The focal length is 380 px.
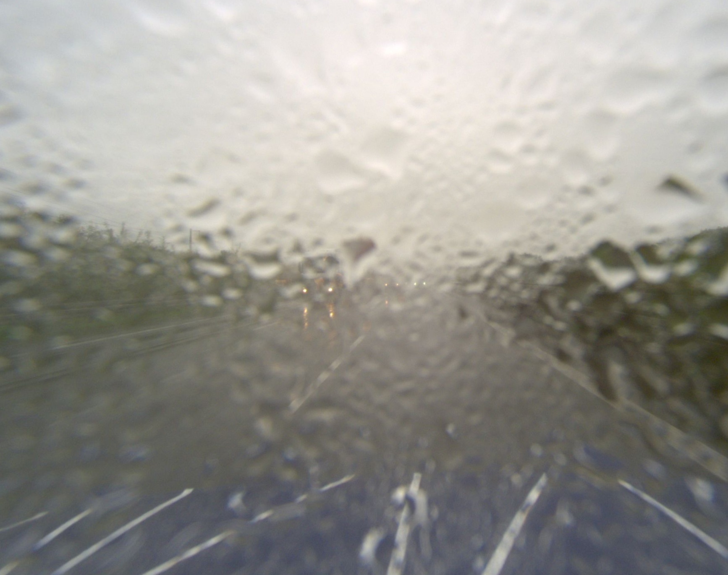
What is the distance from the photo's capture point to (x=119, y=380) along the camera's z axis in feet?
23.7

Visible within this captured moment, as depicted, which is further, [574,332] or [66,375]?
[574,332]

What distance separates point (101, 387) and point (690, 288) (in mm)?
9758

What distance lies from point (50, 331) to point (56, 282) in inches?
287

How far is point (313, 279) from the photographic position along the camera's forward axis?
28068 mm

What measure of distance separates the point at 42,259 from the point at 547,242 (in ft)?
80.4

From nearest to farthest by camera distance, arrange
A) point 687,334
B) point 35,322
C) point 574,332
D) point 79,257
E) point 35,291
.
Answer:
point 687,334, point 574,332, point 35,322, point 35,291, point 79,257

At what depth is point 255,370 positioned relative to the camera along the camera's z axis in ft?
24.6

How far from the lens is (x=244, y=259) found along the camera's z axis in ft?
154

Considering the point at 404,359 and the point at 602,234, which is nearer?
the point at 602,234

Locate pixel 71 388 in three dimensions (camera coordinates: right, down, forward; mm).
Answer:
(-4562, 1601, 6931)

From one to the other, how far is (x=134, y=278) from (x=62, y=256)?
129 inches

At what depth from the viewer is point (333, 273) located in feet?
91.9

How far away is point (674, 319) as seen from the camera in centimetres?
564

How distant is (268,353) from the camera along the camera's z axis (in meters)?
8.95

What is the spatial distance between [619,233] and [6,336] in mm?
16725

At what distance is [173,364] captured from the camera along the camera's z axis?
8340mm

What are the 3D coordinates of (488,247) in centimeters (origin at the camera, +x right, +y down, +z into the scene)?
(100, -31, 289)

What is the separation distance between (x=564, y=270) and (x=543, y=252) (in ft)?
258

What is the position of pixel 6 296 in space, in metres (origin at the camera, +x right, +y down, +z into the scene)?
(-13.45, 0.34, 17.02)

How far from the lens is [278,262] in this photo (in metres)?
58.4

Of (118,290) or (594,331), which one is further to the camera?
(118,290)

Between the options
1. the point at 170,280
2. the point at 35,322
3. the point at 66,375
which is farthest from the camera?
the point at 170,280
